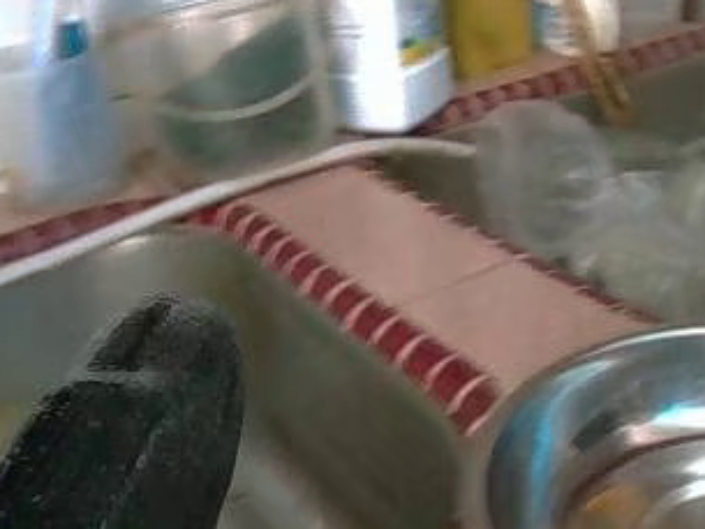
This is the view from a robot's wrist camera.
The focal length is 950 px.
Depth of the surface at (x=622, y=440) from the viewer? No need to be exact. About 0.27 m.
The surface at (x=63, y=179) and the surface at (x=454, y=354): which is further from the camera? The surface at (x=63, y=179).
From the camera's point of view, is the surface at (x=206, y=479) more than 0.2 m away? No.
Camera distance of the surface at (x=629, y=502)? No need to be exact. About 0.26 m.
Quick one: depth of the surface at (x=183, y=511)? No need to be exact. About 0.08 m.
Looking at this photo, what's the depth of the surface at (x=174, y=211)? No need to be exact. About 0.49 m.
